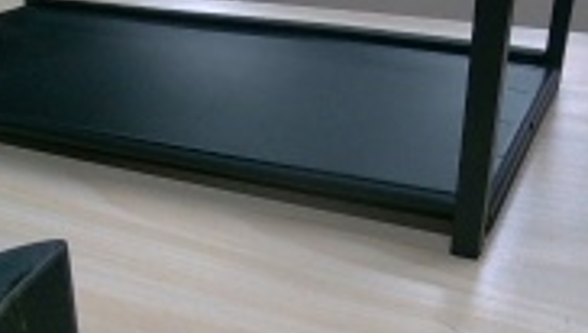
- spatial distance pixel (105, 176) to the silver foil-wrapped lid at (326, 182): can't see any silver foil-wrapped lid
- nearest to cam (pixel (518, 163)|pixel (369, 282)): pixel (369, 282)
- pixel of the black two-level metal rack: (179, 88)
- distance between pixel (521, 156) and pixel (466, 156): 5 inches
